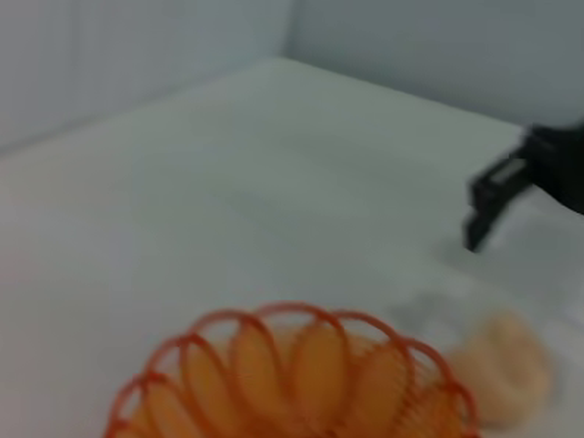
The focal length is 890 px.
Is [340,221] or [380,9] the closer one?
[340,221]

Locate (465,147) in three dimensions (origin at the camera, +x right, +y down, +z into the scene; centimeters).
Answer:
(16.1, -6.6, 82.8)

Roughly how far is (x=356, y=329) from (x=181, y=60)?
0.382 m

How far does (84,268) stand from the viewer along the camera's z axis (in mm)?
507

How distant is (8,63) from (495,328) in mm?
354

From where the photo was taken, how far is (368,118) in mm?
853

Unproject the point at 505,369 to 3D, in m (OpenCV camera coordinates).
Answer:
(0.105, 0.074, 0.442)

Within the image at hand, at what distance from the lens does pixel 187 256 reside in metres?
0.542

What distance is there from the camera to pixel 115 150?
66.2cm

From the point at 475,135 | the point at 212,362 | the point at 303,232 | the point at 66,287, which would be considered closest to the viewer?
the point at 212,362

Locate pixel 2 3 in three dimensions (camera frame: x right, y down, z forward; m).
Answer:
(-0.181, -0.135, 0.563)

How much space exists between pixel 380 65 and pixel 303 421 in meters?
0.625

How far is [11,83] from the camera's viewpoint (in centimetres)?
60.0

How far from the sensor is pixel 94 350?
442 millimetres

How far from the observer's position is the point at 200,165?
0.670m

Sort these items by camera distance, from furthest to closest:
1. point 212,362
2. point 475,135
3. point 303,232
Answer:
point 475,135, point 303,232, point 212,362

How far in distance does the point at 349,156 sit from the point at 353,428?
37.0 centimetres

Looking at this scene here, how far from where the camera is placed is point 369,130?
2.695 feet

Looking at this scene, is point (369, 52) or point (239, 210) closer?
point (239, 210)

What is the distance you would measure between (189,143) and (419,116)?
279 millimetres

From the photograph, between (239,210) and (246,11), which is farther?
(246,11)

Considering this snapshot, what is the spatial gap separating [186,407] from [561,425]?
199 mm

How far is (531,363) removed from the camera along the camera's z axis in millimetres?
446
